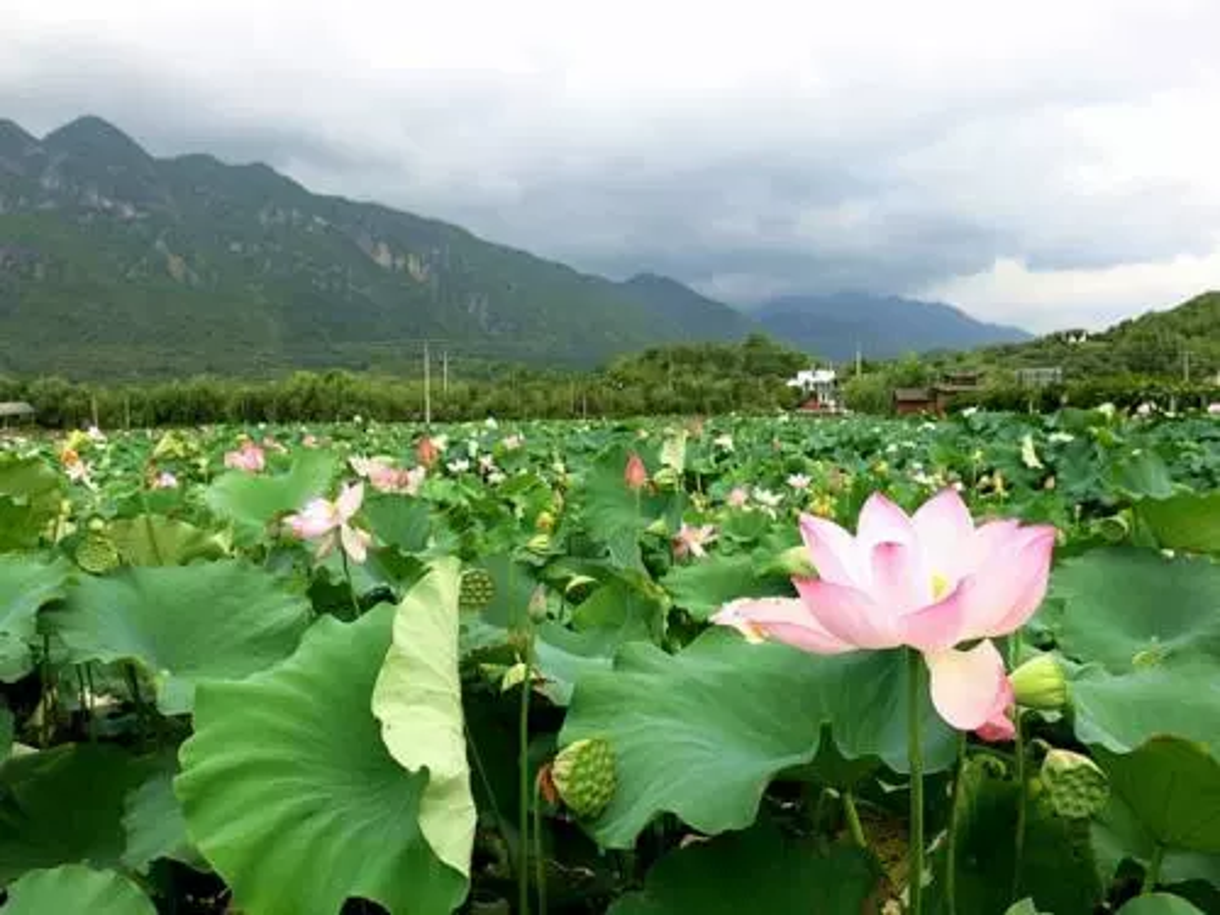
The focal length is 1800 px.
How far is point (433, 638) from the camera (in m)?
1.477
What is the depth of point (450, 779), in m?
1.402
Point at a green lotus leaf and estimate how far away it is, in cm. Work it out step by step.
Position in the image: (735, 723)
Opposite edges: (559, 742), (925, 699)
Size in the image = √((925 − 559)² + (742 − 699)²) = 369 px
True size ≈ 31.8 cm
Depth = focal length × true size ÷ size in the image = 1800 × 31.8 ÷ 369 = 155.1 cm
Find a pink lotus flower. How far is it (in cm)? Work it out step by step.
Position in the image: (916, 599)
Opposite edges: (725, 606), (1035, 608)
Size in the image = √((1035 − 725)² + (608 − 606)²) = 310 px
True size ≈ 23.5 cm
Depth = focal length × true size ÷ size in the image = 1800 × 23.5 ÷ 310 = 136.5 cm
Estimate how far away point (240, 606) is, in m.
2.028
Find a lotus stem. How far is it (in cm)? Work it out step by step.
Position in the image: (1021, 811)
Opposite edges: (1016, 901), (1018, 708)
Size in the image = √((1018 − 1016)² + (901 − 708)²) = 193 px
True size ≈ 16.3 cm
Depth = focal length × true size ÷ size in the image = 1800 × 16.3 ÷ 193 = 152.0 cm
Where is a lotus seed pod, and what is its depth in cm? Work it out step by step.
Position in the image: (586, 777)
Opposite edges: (584, 816), (586, 740)
Size in the image = √((586 − 584)² + (816 − 740)²) = 76 px
True size ≈ 6.1 cm
Depth = focal length × true size ÷ size in the image = 1800 × 6.1 ÷ 76 = 144.5 cm
